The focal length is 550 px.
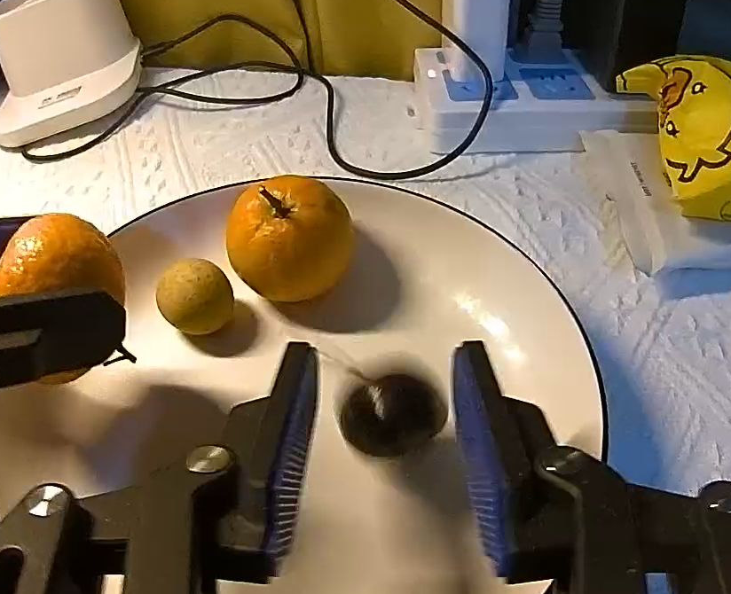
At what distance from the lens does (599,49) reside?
0.23 m

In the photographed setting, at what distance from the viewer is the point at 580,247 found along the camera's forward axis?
20.8 centimetres

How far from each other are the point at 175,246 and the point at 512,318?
0.12 metres

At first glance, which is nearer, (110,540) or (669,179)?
(110,540)

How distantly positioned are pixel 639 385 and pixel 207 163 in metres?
0.21

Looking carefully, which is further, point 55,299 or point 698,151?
point 698,151

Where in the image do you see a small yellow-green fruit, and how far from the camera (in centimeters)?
(194, 296), 16.9 centimeters

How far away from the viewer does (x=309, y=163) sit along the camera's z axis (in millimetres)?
253

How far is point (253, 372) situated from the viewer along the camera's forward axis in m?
0.17

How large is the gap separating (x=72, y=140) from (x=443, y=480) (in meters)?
0.27

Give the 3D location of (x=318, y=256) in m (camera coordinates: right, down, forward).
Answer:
(-0.015, -0.013, 0.171)

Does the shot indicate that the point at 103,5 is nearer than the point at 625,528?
No

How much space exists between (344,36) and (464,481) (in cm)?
25.2

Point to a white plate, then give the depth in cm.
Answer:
(525,273), 16.8 cm

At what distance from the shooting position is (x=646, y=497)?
0.07 metres

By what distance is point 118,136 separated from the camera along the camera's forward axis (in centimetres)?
27.3

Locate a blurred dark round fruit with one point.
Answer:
(391, 414)

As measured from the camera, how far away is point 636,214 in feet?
0.65

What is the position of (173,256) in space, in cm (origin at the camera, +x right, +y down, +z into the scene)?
(-7.0, -1.3, 19.0)

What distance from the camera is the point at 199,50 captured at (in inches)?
12.56

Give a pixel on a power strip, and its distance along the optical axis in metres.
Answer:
(525, 97), 0.241 metres
